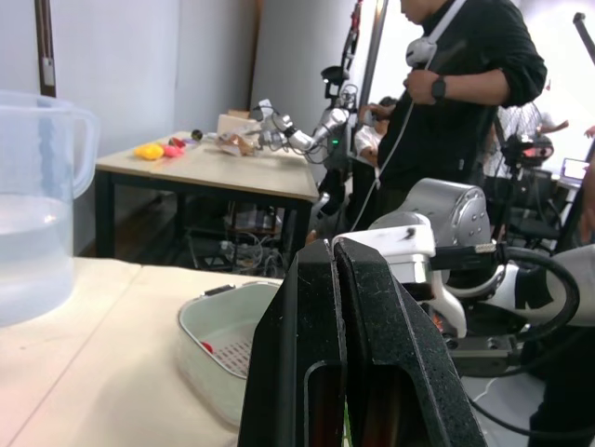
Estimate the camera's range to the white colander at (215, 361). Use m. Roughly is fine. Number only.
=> 0.34
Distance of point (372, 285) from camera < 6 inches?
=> Yep
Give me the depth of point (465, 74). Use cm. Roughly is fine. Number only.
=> 96
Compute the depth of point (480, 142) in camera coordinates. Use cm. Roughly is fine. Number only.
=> 101
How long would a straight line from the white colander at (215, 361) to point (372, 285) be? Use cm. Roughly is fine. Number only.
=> 30
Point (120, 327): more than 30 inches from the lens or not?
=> Nope
